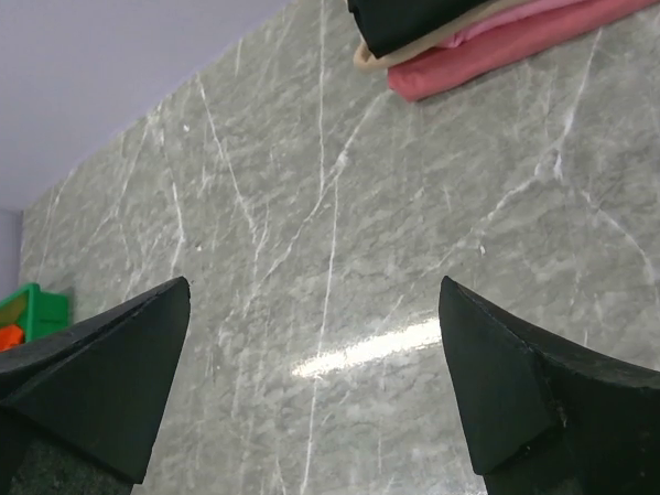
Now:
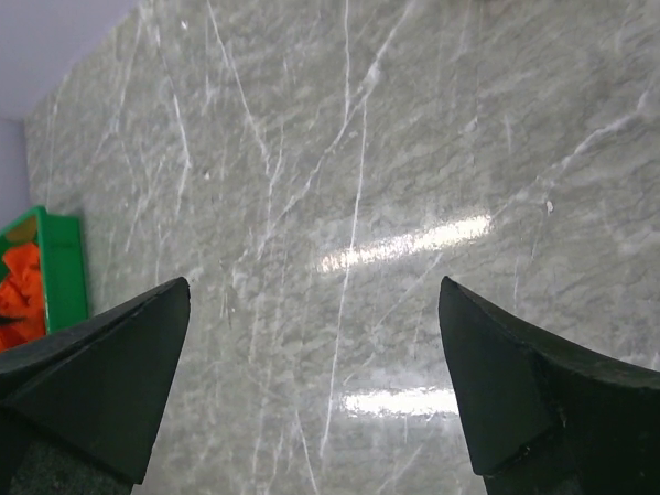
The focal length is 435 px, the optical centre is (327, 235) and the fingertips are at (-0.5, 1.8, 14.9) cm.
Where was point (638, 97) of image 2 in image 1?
[534, 167]
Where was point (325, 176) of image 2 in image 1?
[304, 241]
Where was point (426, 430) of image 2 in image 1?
[398, 458]
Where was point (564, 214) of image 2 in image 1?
[494, 255]
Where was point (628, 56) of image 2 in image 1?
[524, 140]
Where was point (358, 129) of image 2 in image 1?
[331, 201]
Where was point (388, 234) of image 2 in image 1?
[357, 284]
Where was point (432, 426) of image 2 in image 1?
[403, 452]
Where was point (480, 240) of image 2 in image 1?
[432, 281]
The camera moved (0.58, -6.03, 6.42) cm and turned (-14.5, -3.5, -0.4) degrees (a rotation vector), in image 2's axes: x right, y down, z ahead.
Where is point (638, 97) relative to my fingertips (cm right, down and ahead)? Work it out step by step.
Match in image 1: (534, 167)
Lens distortion: small
With the camera's turn undone = (534, 167) rotated by (14.5, 3.5, 0.4) degrees = (586, 44)
Shift in y = 44 - 97 = -53 px
Pixels from centre = 44 - 235 = -191 px
Depth = (focal length * move down - pixels from centre * move ahead) / shift = (435 * (-6.03) - (-191) * 6.42) / (-53) = (-2623.05 - (-1226.22)) / (-53) = -1396.83 / (-53) = 26.4 cm
Right of the camera ≈ 19.1 cm
Down from the camera ≈ -8.6 cm
From the fingertips = (right, down, depth) - fingertips = (19.1, -8.6, 26.4) - (-0.5, 1.8, 14.9) = (19.6, -10.4, 11.5) cm
Would the fingertips close on that exact spot? no
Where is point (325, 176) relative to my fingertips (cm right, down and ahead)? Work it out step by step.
Match in image 1: (304, 241)
Lens distortion: small
With the camera's turn undone = (304, 241) rotated by (14.5, 3.5, 0.4) degrees = (331, 129)
Shift in y = 129 - 176 = -47 px
Pixels from centre = 129 - 235 = -106 px
Depth = (focal length * move down - pixels from centre * move ahead) / shift = (435 * (-6.03) - (-106) * 6.42) / (-47) = (-2623.05 - (-680.52)) / (-47) = -1942.53 / (-47) = 41.3 cm
Right of the camera = (x - centre x) * depth / focal length = (325 - 327) * 41.3 / 435 = -0.2 cm
Down from the camera = (y - centre y) * depth / focal length = (176 - 235) * 41.3 / 435 = -5.6 cm
From the fingertips = (right, down, depth) - fingertips = (-0.2, -5.6, 41.3) - (-0.5, 1.8, 14.9) = (0.3, -7.4, 26.4) cm
Would the fingertips close on that exact spot? no
